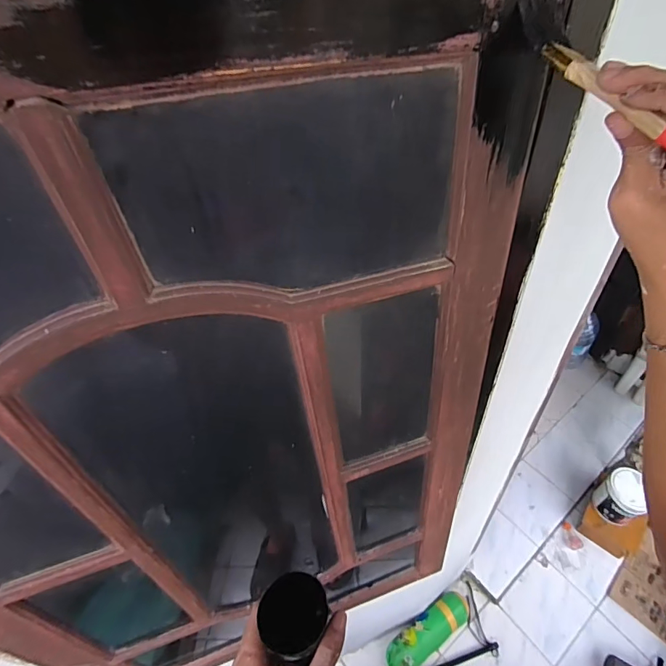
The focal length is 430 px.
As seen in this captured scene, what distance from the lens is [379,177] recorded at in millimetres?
342

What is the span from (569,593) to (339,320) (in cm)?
143.1

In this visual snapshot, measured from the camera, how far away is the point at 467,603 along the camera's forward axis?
5.381 feet

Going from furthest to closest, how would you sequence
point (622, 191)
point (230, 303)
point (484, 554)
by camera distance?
point (484, 554) → point (230, 303) → point (622, 191)

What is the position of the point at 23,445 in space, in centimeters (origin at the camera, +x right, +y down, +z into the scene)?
(-27.1, 9.9, 40.5)

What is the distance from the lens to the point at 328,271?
387mm

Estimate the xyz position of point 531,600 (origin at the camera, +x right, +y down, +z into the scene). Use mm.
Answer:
(780, 1048, 1623)

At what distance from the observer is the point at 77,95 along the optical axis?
254mm

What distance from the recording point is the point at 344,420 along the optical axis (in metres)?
2.097

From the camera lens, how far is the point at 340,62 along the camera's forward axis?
0.906 feet

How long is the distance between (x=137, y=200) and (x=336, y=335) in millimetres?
1577

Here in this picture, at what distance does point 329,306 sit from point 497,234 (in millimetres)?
176

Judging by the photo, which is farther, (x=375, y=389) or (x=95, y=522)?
(x=375, y=389)

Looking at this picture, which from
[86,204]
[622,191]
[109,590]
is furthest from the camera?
[109,590]

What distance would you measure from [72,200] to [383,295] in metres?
0.252

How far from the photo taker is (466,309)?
0.459 meters

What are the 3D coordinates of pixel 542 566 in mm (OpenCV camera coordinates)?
(865, 958, 1695)

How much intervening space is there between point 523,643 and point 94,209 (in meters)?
1.942

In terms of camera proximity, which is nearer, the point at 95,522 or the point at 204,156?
the point at 204,156

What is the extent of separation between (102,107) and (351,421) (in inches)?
76.29

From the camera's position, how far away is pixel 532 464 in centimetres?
202.4

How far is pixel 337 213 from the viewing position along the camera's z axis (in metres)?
0.353
